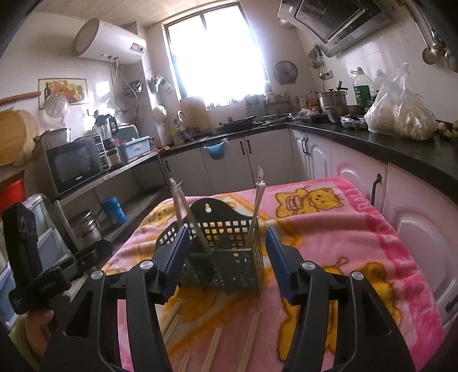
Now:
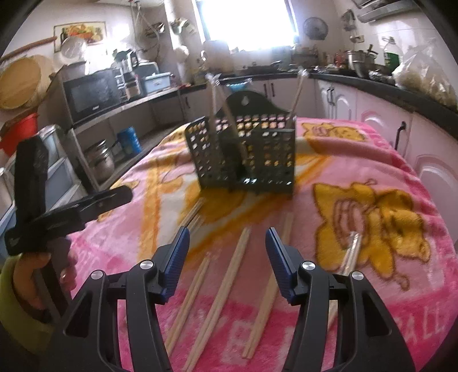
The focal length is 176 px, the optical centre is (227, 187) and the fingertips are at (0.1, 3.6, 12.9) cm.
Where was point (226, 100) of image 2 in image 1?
[190, 207]
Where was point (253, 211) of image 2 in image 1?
[224, 311]
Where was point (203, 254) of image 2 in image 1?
[185, 349]
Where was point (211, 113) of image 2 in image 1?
[179, 216]
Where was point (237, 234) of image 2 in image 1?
[211, 333]
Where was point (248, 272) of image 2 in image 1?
[220, 365]
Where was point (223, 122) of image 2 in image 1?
[191, 227]
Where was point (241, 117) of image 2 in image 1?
[206, 224]
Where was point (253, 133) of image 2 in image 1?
[214, 252]
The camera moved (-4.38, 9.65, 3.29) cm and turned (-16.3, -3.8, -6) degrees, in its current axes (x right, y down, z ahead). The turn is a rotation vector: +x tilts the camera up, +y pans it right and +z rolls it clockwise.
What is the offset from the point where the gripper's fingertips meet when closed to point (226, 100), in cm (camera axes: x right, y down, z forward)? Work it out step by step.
Same point in image 1: (190, 207)
Lens distortion: too large to triangulate
Estimated depth ≈ 28.9 cm
Right of the camera ≈ -0.2 cm
Down from the camera ≈ -15.8 cm
Offset = (right, down, depth) − fingertips = (-0.2, -15.8, 28.9) − (0.1, 3.6, 12.9) = (-0.3, -19.4, 16.0) cm
Between the fingers? no
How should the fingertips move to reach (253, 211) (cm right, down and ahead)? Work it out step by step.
Same point in image 1: (224, 311)
Lens distortion: too large to triangulate
Estimated depth ≈ 26.2 cm
Right of the camera = (x − centre x) × depth ÷ focal length = (253 − 227) × 26.2 ÷ 176 = 3.9 cm
Down from the camera = (y − centre y) × depth ÷ focal length = (211 − 187) × 26.2 ÷ 176 = 3.6 cm
Offset = (right, down, depth) − fingertips = (3.9, 3.6, 26.2) − (0.1, 3.6, 12.9) = (3.8, 0.0, 13.3) cm
Between the fingers? no
